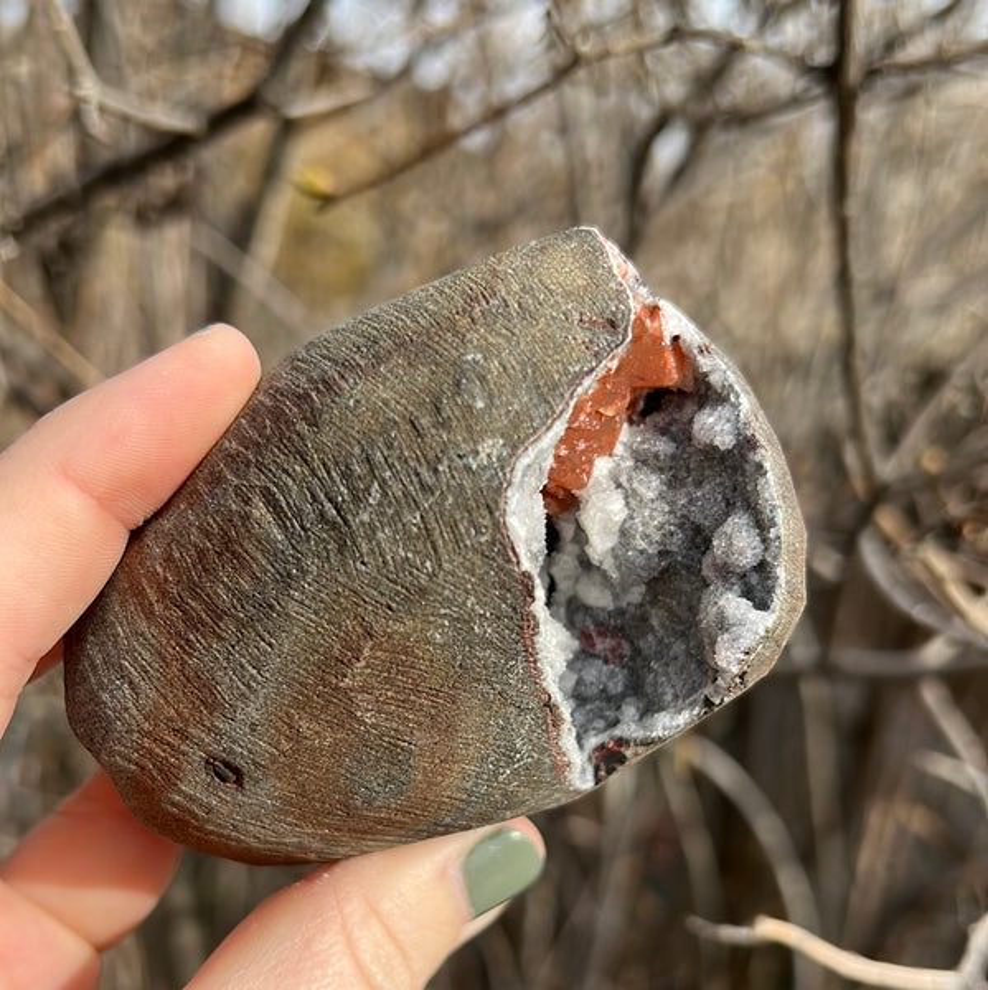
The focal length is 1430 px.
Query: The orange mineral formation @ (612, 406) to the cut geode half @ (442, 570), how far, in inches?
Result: 1.1
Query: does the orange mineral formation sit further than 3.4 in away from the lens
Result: yes
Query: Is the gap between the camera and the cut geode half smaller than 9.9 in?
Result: yes
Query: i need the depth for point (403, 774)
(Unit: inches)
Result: 6.7
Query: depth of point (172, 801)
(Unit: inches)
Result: 6.8
